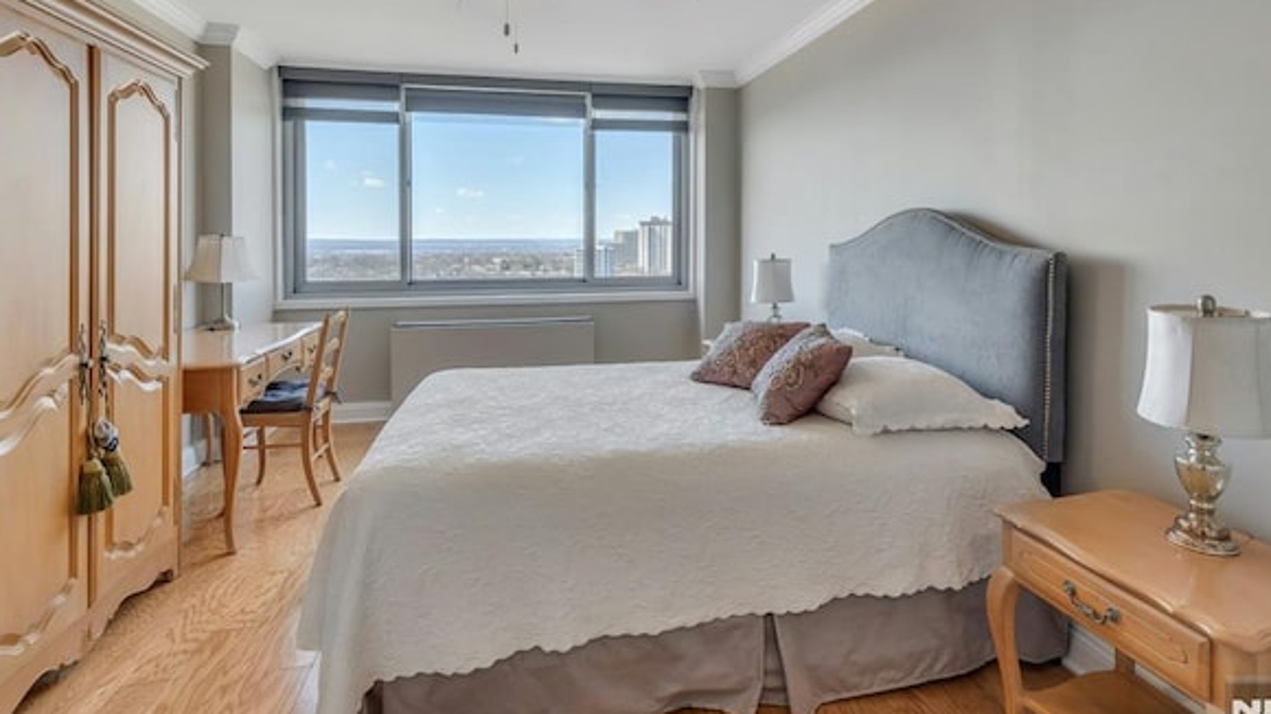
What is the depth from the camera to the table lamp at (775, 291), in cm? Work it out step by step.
Edges: (772, 253), (772, 320)
Physical size parallel to the image plane ~ 37.1 cm
Apparent size = 320 - 253 = 67 px
Focal length ~ 680 px
Depth = focal length * physical size / apparent size = 680 * 37.1 / 67 = 376.5 cm
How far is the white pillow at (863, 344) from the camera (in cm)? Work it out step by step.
Edges: (834, 330), (898, 355)
Physical size parallel to the image plane ~ 27.9 cm
Apparent size = sqrt((898 - 834)**2 + (355 - 330)**2) = 69 px
Depth = focal length * physical size / apparent size = 680 * 27.9 / 69 = 275.0 cm
